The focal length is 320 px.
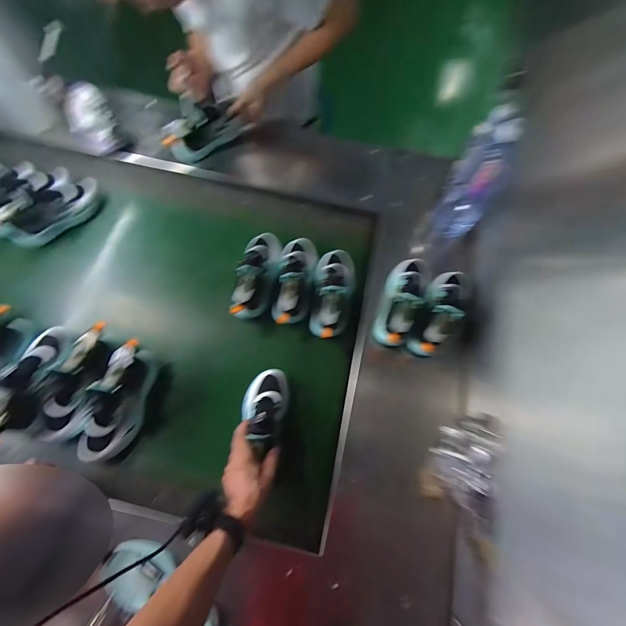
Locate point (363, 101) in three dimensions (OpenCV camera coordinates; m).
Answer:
(0.146, -0.613, 0.928)

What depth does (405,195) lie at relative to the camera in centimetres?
87.9

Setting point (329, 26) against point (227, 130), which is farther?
point (227, 130)

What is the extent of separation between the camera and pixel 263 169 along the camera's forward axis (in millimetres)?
1063

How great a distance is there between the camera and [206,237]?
93.2 cm

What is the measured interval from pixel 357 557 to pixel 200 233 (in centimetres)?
86.6

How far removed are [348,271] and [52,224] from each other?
27.81 inches

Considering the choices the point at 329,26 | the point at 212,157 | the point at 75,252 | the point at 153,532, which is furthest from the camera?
the point at 212,157

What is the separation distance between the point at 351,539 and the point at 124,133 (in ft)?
3.535

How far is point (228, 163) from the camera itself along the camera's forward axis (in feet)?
3.208

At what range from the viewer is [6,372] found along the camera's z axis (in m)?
0.617

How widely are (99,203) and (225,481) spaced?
2.486 feet

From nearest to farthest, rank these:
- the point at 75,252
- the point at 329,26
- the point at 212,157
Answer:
the point at 329,26
the point at 75,252
the point at 212,157

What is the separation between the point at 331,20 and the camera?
28.75 inches

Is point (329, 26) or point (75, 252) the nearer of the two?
point (329, 26)

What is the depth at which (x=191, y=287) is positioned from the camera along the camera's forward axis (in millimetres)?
953

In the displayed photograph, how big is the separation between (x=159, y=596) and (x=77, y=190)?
2.794 feet

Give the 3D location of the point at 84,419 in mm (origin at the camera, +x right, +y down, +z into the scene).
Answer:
(-464, 215, 648)

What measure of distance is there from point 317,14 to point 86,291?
87.0 centimetres

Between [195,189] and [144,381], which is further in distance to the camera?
[195,189]

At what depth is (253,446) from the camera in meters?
0.576

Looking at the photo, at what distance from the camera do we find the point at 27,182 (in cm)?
74.4

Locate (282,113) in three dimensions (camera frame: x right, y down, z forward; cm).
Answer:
(-9.3, -59.9, 95.9)
